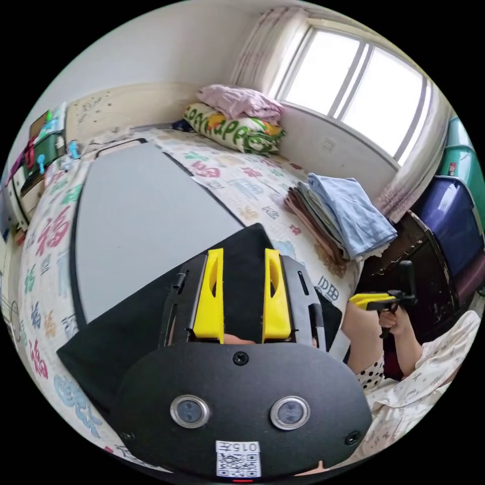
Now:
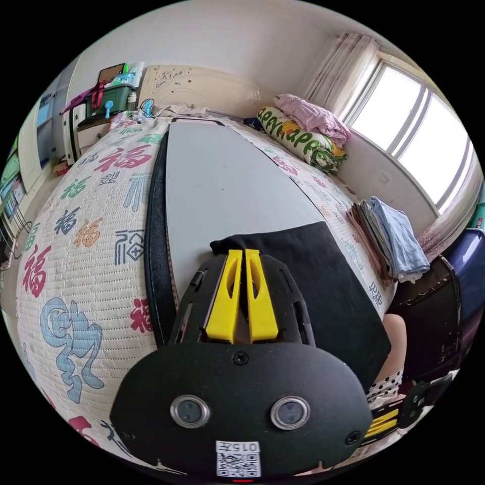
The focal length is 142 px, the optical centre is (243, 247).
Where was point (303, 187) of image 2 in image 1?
[223, 191]
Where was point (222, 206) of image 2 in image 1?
[118, 270]
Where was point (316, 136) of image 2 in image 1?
[243, 122]
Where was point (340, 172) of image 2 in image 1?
[281, 150]
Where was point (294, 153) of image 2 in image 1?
[226, 146]
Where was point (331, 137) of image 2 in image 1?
[262, 117]
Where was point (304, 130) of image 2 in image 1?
[230, 118]
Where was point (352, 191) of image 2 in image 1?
[298, 166]
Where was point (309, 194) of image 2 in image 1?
[229, 198]
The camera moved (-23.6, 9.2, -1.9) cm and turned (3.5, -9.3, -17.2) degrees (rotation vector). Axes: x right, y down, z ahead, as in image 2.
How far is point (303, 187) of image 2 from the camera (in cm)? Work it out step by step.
Same point in image 1: (223, 191)
Lens distortion: too large to triangulate
Depth: about 68.3 cm
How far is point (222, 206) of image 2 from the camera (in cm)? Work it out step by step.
Same point in image 1: (118, 270)
Lens distortion: too large to triangulate
Depth: about 35.9 cm
